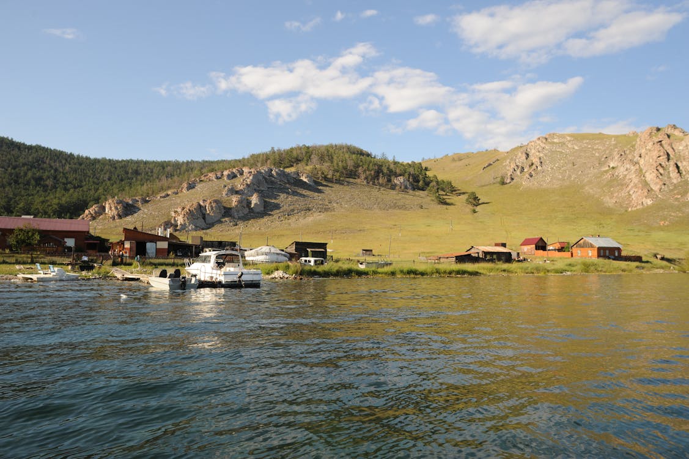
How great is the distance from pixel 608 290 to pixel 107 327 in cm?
4458

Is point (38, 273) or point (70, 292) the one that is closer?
point (70, 292)

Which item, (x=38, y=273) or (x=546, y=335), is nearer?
(x=546, y=335)

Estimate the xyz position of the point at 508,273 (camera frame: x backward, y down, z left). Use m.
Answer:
(-67.94, 7.08, -26.15)

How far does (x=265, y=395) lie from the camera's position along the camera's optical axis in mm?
11445

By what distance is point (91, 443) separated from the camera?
28.2 feet

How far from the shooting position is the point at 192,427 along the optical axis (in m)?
9.43

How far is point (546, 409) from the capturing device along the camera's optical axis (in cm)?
1084

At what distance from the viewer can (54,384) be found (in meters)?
12.2

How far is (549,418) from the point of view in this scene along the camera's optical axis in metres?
10.3

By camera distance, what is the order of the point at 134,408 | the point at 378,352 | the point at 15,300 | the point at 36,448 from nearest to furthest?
the point at 36,448
the point at 134,408
the point at 378,352
the point at 15,300

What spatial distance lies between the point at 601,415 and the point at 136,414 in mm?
11296

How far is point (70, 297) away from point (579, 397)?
33152mm

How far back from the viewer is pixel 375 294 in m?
37.3

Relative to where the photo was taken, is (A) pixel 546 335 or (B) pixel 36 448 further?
(A) pixel 546 335

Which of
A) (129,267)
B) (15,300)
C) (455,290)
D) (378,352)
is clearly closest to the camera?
(378,352)

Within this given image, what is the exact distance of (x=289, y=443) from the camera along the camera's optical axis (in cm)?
866

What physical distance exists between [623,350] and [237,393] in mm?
15390

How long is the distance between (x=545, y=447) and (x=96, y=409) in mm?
10291

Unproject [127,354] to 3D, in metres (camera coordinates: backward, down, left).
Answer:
(-15.59, 4.56, 7.95)

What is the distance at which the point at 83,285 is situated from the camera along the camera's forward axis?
4028cm

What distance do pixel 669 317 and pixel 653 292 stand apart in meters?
18.0

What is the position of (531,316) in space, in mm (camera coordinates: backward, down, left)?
(-25938, 5309, -11401)
